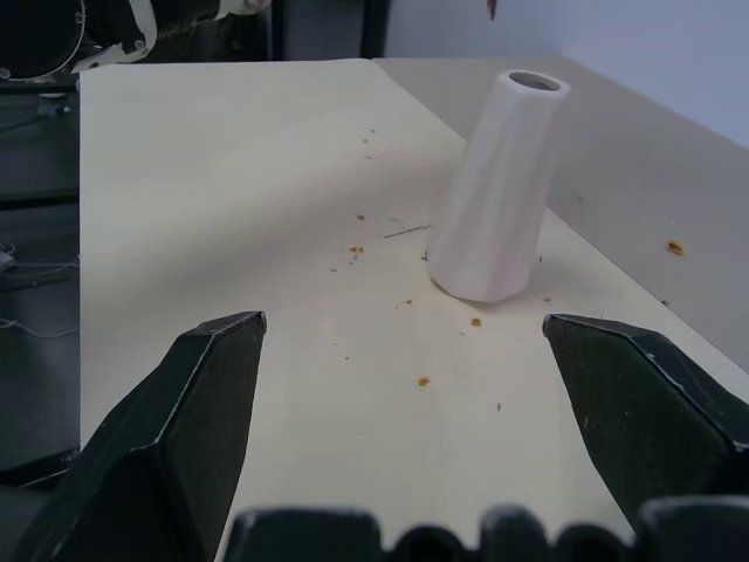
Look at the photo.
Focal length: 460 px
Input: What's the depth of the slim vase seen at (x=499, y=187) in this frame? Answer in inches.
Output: Roughly 11 inches
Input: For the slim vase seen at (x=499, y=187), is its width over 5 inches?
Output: No
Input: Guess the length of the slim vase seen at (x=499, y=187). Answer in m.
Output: Roughly 0.15 meters
